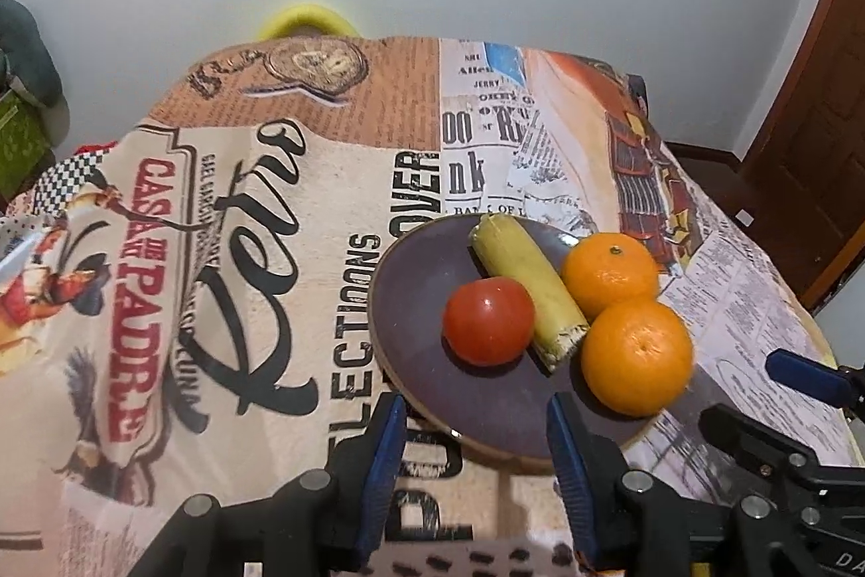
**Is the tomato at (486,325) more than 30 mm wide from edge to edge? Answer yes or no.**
yes

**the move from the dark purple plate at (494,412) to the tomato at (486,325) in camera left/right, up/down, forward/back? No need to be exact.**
left 4 mm, up 46 mm and back 6 mm

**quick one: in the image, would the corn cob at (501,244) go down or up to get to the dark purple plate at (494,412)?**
down

